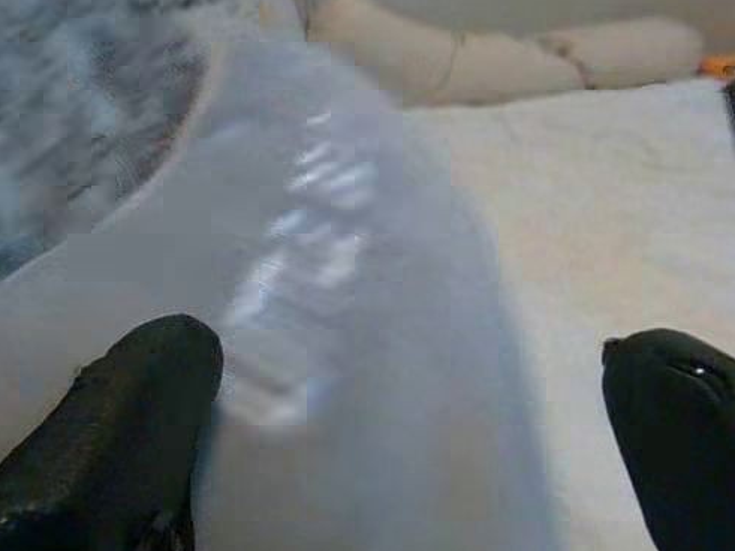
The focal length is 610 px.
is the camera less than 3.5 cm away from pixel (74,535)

nope

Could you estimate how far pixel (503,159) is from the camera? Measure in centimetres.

86.5

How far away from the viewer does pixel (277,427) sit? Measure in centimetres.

11.4

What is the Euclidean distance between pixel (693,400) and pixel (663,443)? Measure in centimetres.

0.8

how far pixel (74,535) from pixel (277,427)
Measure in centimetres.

5.6

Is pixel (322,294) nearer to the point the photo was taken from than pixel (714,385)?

nope

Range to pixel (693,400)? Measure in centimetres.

7.8

